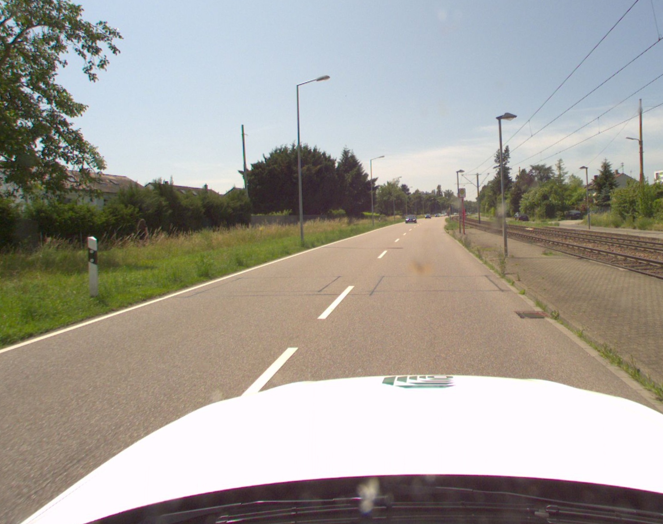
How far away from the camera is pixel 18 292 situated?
969 centimetres

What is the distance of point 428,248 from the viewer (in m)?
19.1

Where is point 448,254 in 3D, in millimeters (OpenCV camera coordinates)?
(4589, -285, 16324)

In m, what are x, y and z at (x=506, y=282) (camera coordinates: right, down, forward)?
(3.99, 0.48, 9.42)

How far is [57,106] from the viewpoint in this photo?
17.6m

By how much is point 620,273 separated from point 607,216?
40.9m

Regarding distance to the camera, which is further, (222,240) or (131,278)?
(222,240)

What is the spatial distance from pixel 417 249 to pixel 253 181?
42.4m

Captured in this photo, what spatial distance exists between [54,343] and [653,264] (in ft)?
45.1

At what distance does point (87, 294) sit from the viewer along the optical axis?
9.45m

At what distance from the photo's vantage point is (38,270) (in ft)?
40.1

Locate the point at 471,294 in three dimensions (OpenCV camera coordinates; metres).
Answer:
(2.74, 0.62, 8.18)

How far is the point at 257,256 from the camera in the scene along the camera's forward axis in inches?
680

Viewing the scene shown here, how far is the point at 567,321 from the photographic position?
5588 millimetres

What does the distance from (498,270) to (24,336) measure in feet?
30.8

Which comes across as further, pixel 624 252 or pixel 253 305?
pixel 624 252

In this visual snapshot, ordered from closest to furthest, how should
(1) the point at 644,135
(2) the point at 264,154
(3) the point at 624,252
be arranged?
(3) the point at 624,252
(1) the point at 644,135
(2) the point at 264,154

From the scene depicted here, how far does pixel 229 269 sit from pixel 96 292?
4379 millimetres

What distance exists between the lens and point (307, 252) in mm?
19450

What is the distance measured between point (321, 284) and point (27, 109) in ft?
40.0

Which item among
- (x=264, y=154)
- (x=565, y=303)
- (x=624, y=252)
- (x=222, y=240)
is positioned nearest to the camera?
(x=565, y=303)

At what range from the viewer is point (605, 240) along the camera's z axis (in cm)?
2086
